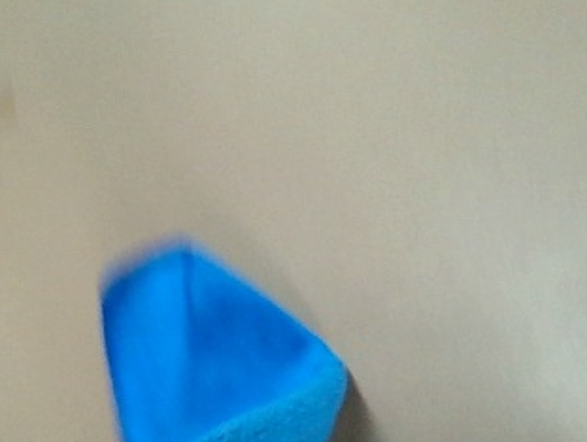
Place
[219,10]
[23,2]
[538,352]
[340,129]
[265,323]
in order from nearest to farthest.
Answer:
1. [538,352]
2. [265,323]
3. [340,129]
4. [219,10]
5. [23,2]

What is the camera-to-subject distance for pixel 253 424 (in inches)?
7.17

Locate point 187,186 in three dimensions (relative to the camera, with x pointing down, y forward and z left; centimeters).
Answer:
(-1.9, 41.3, 6.0)

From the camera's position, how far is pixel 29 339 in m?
0.422

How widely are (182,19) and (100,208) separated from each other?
12.1 centimetres

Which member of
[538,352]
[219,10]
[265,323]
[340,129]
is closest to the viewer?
[538,352]

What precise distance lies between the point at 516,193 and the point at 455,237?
0.034 meters

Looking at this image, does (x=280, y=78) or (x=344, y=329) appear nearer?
(x=344, y=329)

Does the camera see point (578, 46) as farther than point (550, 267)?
Yes

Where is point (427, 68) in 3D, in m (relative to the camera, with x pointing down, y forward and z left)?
(-0.075, 0.386, -0.066)

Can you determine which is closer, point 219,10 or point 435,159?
point 435,159

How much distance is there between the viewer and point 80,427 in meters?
0.397

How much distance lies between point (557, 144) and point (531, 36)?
0.184 feet

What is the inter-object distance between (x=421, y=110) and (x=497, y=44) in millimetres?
47

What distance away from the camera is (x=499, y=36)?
1.241 feet

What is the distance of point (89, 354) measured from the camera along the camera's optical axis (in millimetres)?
407

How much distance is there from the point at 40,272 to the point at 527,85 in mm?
287

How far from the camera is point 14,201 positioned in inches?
17.74

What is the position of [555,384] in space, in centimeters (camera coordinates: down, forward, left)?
(7.3, 32.9, -11.5)

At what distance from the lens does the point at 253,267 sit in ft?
1.272

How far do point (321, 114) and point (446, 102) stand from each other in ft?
0.209

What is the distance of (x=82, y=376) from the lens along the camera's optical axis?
15.93 inches

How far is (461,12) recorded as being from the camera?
1.273ft
